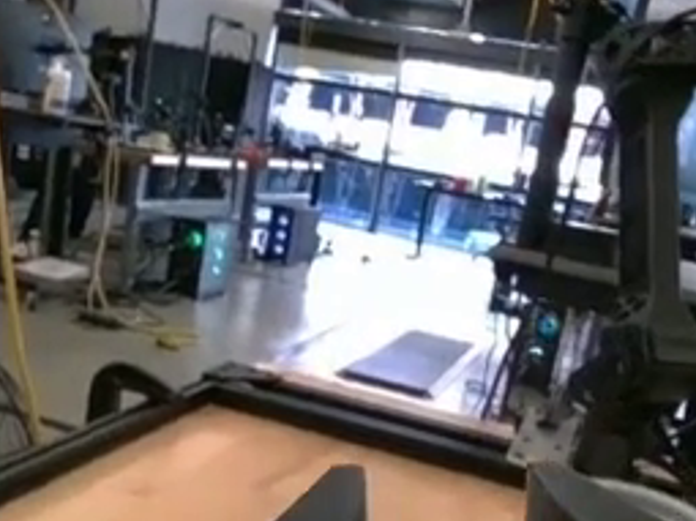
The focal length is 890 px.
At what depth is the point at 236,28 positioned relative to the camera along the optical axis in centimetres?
534.7

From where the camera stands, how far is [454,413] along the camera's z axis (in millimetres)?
887

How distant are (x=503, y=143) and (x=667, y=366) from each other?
455.9 cm

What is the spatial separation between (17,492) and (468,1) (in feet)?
16.77

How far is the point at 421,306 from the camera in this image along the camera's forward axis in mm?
4864

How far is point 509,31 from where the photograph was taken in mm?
5361

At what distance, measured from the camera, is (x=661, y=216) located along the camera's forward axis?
0.73 m

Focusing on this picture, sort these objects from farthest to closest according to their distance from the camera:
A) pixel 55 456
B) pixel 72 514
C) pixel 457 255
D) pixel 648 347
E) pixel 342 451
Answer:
pixel 457 255 → pixel 342 451 → pixel 648 347 → pixel 55 456 → pixel 72 514

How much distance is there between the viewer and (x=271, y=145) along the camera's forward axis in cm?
533.5

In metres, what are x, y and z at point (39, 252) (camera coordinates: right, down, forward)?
(-1.709, -0.038, 4.937)

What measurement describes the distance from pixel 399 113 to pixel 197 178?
124.1 cm

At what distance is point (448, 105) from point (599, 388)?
4.62 m

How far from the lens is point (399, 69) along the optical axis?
5.37m

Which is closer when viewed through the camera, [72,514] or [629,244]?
[72,514]

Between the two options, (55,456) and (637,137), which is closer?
(55,456)

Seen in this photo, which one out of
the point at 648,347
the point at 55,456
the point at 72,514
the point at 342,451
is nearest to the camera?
the point at 72,514

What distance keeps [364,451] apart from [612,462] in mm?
214

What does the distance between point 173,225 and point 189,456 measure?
4558mm

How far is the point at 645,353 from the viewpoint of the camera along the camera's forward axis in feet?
2.29

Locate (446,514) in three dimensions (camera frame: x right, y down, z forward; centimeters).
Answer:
(7.6, 19.6, 66.7)

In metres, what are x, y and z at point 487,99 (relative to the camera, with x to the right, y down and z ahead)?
(0.809, -0.923, 5.212)

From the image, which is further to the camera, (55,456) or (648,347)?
(648,347)

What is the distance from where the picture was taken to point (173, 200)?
4977mm
